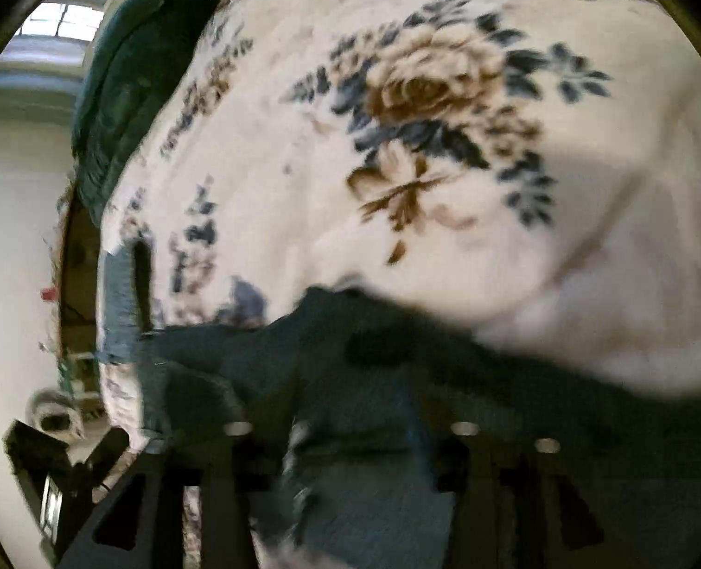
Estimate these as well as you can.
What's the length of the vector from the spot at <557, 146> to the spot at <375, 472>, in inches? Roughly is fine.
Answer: 7
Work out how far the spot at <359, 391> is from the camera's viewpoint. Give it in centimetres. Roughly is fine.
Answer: 12
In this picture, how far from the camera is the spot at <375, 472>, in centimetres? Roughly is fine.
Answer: 11
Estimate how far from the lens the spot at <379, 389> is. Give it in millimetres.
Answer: 116
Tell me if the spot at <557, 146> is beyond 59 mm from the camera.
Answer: Yes
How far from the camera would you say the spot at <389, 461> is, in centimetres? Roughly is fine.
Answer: 10
